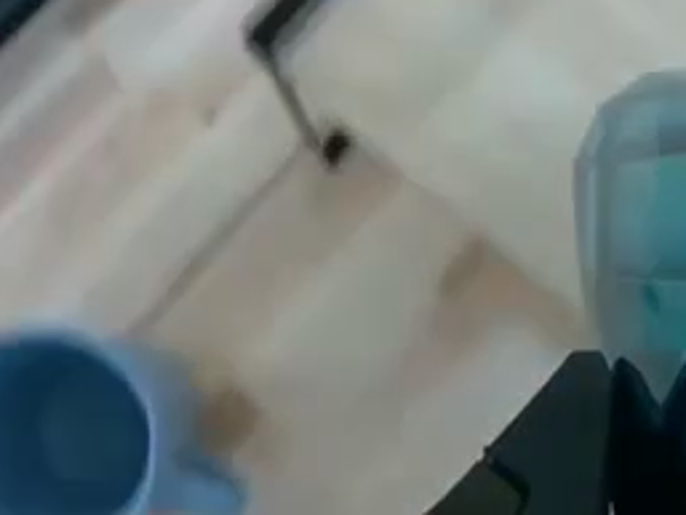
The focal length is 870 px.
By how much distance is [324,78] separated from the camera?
0.300 metres

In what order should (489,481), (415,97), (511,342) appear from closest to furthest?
(489,481)
(415,97)
(511,342)

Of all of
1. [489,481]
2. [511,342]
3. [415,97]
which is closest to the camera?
[489,481]

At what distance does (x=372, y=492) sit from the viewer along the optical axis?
1.425 ft

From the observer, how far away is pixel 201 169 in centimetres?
45.8

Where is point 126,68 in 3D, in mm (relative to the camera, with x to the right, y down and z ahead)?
(-105, -96, 467)

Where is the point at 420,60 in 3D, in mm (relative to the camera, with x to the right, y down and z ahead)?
(28, -69, 302)

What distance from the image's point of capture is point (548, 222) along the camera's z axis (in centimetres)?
29.0

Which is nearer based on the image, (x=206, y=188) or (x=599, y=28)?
(x=599, y=28)

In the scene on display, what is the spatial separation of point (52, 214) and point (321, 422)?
16.5 cm

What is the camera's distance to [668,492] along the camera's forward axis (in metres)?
0.076

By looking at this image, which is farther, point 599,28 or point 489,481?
point 599,28

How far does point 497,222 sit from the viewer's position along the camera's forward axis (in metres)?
0.290

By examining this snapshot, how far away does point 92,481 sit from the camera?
0.444 m

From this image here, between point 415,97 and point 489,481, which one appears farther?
point 415,97

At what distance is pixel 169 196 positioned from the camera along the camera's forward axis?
45.7 centimetres

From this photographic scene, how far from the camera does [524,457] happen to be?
0.074 m

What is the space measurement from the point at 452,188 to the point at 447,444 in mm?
184

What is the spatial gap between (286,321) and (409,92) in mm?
178

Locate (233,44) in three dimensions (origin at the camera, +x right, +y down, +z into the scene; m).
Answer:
(-0.053, -0.110, 0.465)

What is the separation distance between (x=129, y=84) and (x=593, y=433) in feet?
1.379

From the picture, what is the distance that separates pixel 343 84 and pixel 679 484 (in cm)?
24.2

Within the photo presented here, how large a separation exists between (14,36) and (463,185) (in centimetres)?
28.3
